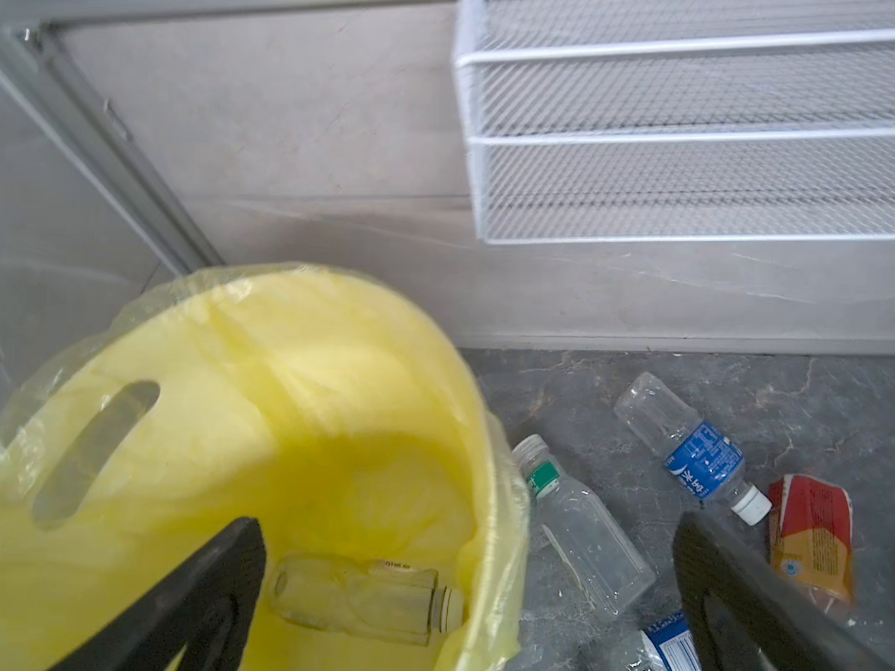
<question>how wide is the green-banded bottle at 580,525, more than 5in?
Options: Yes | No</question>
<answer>No</answer>
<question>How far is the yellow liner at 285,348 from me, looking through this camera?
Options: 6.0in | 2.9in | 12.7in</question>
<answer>12.7in</answer>
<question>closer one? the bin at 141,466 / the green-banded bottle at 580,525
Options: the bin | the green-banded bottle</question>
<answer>the bin</answer>
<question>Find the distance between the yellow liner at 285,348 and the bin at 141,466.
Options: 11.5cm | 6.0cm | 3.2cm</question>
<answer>11.5cm</answer>
